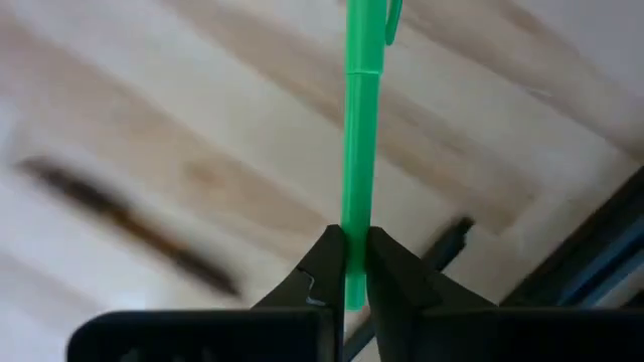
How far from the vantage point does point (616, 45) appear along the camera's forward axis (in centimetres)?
14.6

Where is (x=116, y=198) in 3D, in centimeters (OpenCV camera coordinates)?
(-11.8, 0.8, 18.3)

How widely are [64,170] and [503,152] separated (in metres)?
0.236

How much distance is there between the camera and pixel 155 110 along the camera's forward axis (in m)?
0.167

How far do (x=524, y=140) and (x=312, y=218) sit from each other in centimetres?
11.5

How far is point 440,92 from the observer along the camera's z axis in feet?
0.512

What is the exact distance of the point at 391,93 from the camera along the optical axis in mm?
158

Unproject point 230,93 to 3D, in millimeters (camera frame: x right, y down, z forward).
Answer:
(-47, -45, 162)

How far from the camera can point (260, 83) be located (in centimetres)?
16.0

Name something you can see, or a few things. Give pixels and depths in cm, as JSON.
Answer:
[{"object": "barrel", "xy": [353, 236], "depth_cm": 9.4}, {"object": "green pen", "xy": [358, 131], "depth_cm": 8.7}]

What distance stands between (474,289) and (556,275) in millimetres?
42

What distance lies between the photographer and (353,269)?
0.302 feet

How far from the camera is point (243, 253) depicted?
0.189m

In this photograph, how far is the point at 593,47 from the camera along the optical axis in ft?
0.480

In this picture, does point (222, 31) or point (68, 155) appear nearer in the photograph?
point (222, 31)

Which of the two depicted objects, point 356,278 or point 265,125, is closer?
point 356,278

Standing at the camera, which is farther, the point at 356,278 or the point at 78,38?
the point at 78,38

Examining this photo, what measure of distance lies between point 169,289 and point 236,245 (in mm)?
55
